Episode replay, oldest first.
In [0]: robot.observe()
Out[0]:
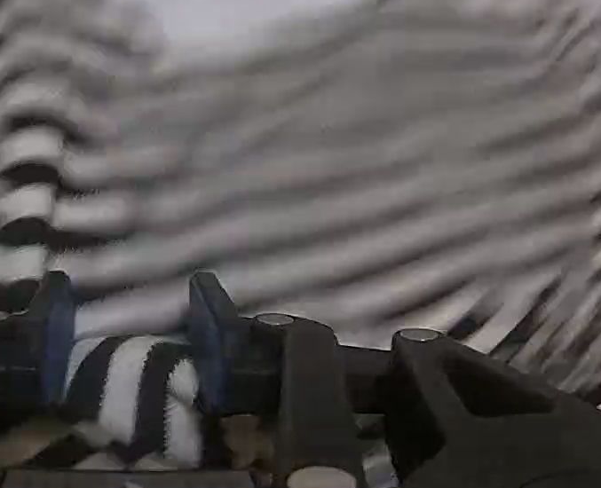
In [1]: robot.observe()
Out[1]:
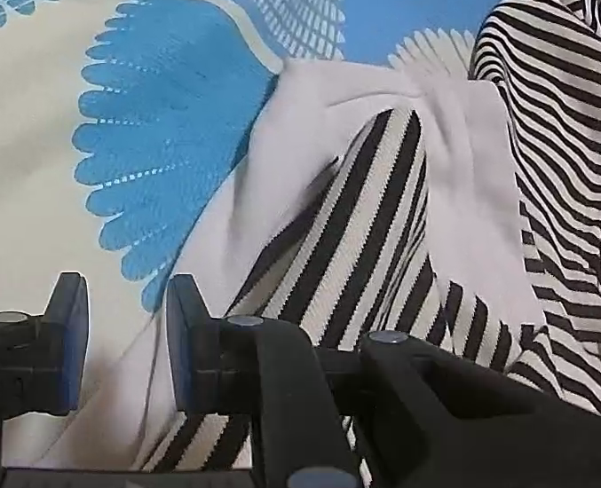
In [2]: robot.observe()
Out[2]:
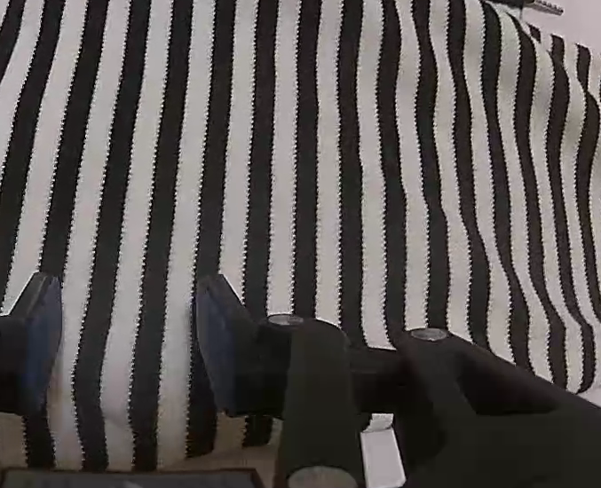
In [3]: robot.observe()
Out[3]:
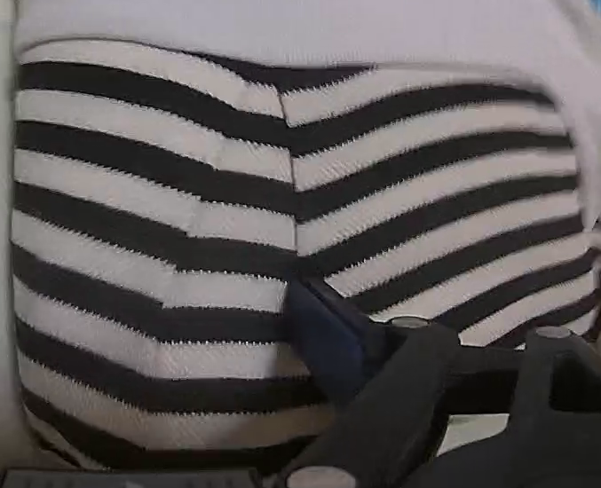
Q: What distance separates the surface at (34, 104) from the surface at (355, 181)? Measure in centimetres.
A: About 8 centimeters.
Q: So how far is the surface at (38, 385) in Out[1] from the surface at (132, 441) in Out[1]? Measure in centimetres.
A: About 14 centimeters.
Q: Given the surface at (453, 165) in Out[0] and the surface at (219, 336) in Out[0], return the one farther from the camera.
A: The surface at (453, 165) in Out[0].
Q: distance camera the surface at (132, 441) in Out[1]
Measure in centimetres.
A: About 23 centimeters.
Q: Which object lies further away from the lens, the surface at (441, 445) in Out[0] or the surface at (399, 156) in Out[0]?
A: The surface at (399, 156) in Out[0].
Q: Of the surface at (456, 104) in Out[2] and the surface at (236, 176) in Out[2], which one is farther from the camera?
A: The surface at (456, 104) in Out[2].
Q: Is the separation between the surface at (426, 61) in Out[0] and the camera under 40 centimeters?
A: Yes.
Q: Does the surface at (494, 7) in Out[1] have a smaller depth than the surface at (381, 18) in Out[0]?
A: No.
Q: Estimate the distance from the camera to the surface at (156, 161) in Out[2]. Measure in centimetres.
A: About 21 centimeters.
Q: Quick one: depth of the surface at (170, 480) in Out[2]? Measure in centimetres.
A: About 7 centimeters.
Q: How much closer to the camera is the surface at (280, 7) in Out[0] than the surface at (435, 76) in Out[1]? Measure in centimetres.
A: 16 centimeters.
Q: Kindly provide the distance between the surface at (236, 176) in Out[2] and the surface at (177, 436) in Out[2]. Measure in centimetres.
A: About 9 centimeters.
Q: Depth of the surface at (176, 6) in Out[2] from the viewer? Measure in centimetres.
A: About 23 centimeters.
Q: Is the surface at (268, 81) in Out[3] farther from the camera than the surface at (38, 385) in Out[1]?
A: Yes.
